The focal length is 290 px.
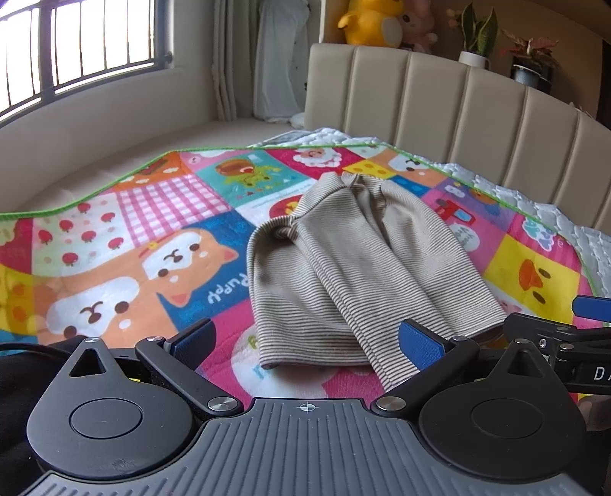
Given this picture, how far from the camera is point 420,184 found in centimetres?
60.5

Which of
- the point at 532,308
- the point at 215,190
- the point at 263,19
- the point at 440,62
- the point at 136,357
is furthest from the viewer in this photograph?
the point at 263,19

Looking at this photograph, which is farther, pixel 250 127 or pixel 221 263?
pixel 250 127

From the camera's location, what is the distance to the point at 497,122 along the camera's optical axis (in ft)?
2.031

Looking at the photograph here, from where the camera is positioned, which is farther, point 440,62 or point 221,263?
point 440,62

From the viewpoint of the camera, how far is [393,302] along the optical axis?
0.291 m

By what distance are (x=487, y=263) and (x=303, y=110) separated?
1422 mm

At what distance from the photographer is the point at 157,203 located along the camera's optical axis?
0.489 m

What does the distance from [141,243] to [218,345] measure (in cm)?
23.8

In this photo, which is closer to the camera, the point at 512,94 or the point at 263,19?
the point at 512,94

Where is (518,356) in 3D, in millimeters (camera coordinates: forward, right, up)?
(76, 75, -37)

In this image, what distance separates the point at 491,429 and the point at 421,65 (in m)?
0.914

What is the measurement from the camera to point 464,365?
78 mm

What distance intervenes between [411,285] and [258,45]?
160.7 centimetres

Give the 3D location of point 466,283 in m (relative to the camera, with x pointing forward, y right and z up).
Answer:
(0.311, 0.197, -0.037)

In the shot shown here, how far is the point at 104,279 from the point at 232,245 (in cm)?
20.4

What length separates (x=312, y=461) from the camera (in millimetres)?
44

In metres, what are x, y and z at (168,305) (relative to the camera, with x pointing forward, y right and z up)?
(0.321, -0.171, -0.064)

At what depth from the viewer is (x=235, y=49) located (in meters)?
1.279

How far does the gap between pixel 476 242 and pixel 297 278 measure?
0.330m

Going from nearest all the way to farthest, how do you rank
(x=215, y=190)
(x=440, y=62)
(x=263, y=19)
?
(x=215, y=190)
(x=440, y=62)
(x=263, y=19)

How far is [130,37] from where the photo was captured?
88.6 centimetres

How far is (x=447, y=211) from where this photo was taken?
518 mm
